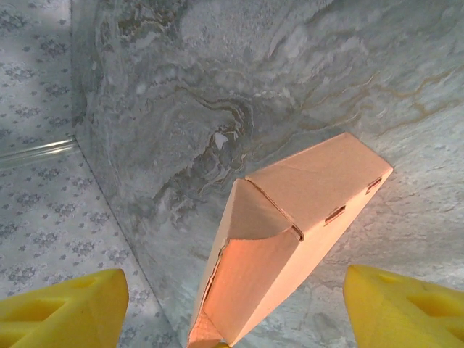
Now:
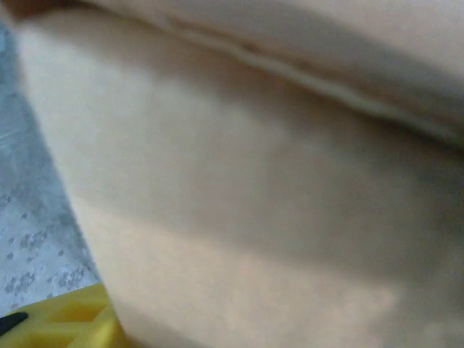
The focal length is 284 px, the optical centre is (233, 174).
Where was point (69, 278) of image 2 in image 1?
[117, 255]
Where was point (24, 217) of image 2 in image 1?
[97, 198]
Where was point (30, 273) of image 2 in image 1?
[91, 243]
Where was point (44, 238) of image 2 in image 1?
[107, 218]
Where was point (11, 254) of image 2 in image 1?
[82, 224]
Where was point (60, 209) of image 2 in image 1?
[131, 199]
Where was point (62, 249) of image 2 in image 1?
[118, 231]
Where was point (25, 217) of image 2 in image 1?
[98, 198]
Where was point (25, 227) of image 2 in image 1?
[96, 206]
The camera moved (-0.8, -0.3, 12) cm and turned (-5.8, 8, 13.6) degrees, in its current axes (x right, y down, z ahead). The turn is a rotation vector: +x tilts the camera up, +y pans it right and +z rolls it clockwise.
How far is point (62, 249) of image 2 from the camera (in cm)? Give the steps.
Match in image 1: (118, 231)
Lens distortion: small
Corrected for the turn = (118, 231) rotated by (5.8, -8, -13.6) degrees = (87, 236)
Shift in x = 87 − 62 = 25 px
Pixels from centre = 87 − 233 = -146 px
Depth = (focal length × move right − pixels from centre × move ahead) ÷ shift = (284 × (-0.8) − (-146) × 12) ÷ 25 = (-227.2 − (-1752)) ÷ 25 = 1524.8 ÷ 25 = 61.0 cm
